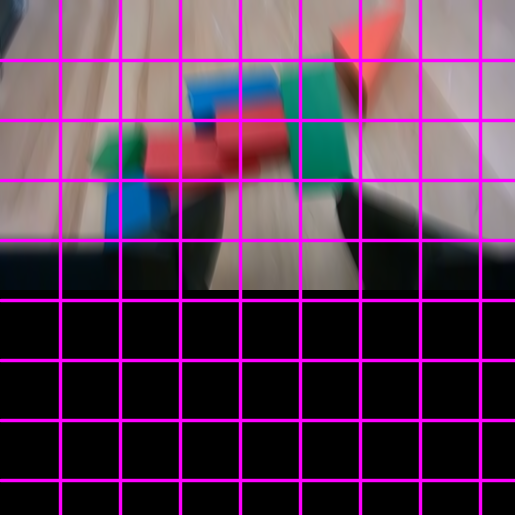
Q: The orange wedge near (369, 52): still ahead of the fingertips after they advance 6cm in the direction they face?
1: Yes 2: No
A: 2: No
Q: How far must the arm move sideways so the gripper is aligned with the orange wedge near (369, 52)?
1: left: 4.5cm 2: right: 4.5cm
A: 2: right: 4.5cm
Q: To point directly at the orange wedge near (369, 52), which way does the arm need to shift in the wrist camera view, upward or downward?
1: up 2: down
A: 1: up
